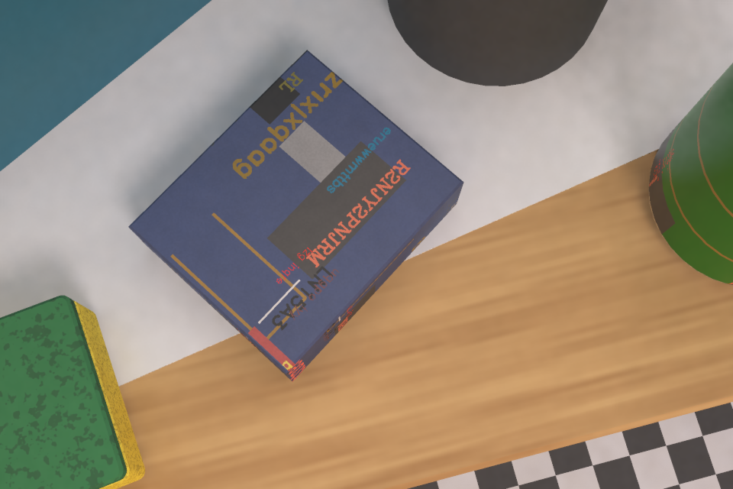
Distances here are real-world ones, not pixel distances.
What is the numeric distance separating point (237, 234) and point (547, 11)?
0.12 m

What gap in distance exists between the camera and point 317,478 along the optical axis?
0.969 feet

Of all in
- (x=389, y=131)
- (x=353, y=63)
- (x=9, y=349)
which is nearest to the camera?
(x=9, y=349)

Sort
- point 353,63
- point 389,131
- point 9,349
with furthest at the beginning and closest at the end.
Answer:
point 353,63
point 389,131
point 9,349

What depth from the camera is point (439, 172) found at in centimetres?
29.3

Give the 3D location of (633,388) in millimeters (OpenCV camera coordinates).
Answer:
(90, 49, 303)

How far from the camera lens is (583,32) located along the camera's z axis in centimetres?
31.1

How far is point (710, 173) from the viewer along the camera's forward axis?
10.29 inches

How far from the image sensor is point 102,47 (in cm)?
30.9

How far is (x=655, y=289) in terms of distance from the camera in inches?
12.24

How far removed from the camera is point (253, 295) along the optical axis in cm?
28.3

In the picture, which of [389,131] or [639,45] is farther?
[639,45]

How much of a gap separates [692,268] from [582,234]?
0.127 ft

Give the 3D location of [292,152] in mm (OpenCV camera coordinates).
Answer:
(-24, -30, 295)

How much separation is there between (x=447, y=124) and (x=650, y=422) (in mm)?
125

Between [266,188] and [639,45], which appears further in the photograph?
[639,45]

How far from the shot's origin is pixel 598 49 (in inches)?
13.09

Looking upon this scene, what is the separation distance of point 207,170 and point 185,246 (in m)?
0.03

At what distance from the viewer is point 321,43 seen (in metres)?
0.33

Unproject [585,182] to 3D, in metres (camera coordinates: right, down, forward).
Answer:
(0.078, -0.022, 0.321)

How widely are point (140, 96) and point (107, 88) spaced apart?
0.01 metres

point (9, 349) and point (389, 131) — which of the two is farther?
point (389, 131)

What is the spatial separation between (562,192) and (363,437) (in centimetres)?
11.1
